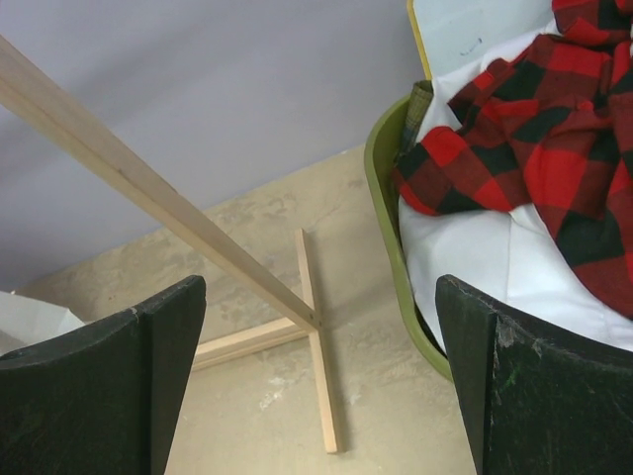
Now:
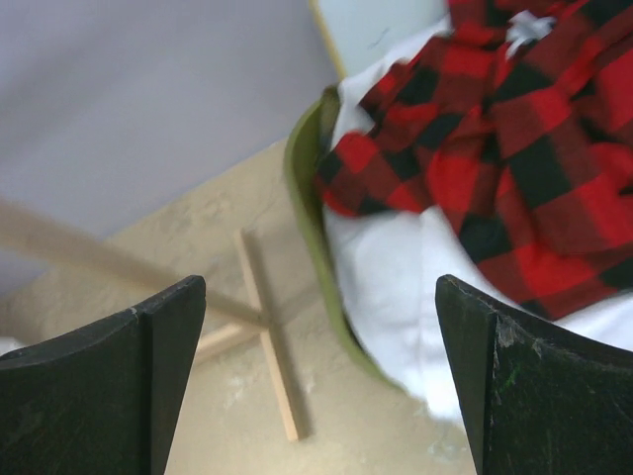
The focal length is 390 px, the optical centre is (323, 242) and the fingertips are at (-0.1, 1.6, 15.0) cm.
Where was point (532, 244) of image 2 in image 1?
out of view
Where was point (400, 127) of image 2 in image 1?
[494, 123]
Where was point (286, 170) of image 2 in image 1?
[365, 162]
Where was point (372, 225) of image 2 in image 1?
[453, 222]
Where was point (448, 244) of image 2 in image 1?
[542, 246]
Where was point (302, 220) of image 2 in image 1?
[380, 206]
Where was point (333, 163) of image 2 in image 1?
[415, 158]
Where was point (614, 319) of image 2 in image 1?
out of view
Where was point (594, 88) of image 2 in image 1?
out of view
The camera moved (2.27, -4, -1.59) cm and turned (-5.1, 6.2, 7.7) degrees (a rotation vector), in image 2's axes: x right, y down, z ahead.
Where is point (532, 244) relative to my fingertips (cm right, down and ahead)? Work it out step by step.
Same point in image 1: out of view, so can't triangulate
Estimated depth ≈ 25.0 cm
Right of the camera ≈ 13.6 cm
Down from the camera ≈ 0.1 cm
Offset = (right, down, depth) - fingertips = (13.6, 0.1, 25.0) - (-0.1, 1.6, 15.0) = (13.7, -1.5, 10.0) cm
Between the fingers? no
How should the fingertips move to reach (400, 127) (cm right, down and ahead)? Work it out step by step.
Same point in image 1: (494, 123)
Lens distortion: small
Corrected for the turn = (494, 123) rotated by (5.1, -6.2, -7.7) degrees = (431, 70)
Parallax in y = 70 - 127 = -57 px
Pixels from centre = 70 - 242 = -172 px
Depth = (focal length · move down - pixels from centre · move ahead) / parallax = (390 · (-4) - (-172) · (-1.59)) / (-57) = (-1560 - 273.48) / (-57) = -1833.48 / (-57) = 32.2 cm
Right of the camera = (x - centre x) · depth / focal length = (400 - 323) · 32.2 / 390 = 6.4 cm
Down from the camera = (y - centre y) · depth / focal length = (127 - 242) · 32.2 / 390 = -9.5 cm
Offset = (right, down, depth) - fingertips = (6.4, -9.5, 32.2) - (-0.1, 1.6, 15.0) = (6.5, -11.1, 17.2) cm
Between the fingers? no
